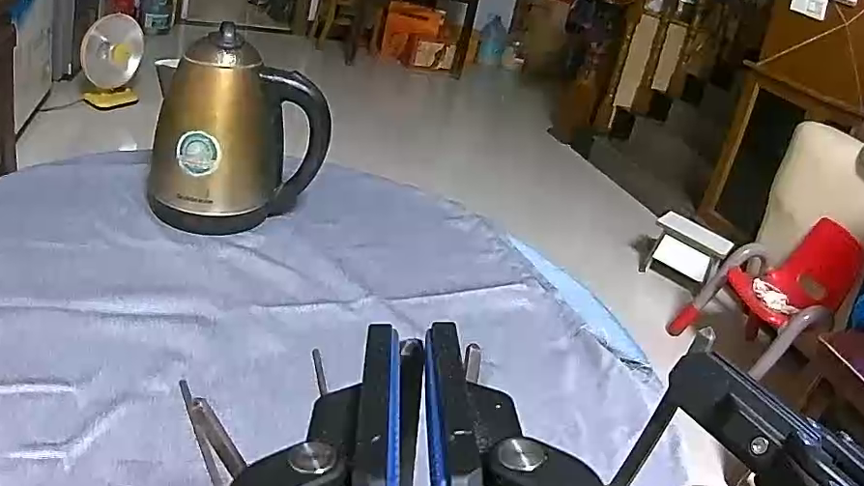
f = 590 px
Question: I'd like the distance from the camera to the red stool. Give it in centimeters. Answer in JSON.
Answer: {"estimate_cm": 148.9}

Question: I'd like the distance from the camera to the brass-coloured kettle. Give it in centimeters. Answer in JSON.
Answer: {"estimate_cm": 64.8}

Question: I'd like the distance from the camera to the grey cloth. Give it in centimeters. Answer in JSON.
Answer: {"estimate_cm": 45.4}

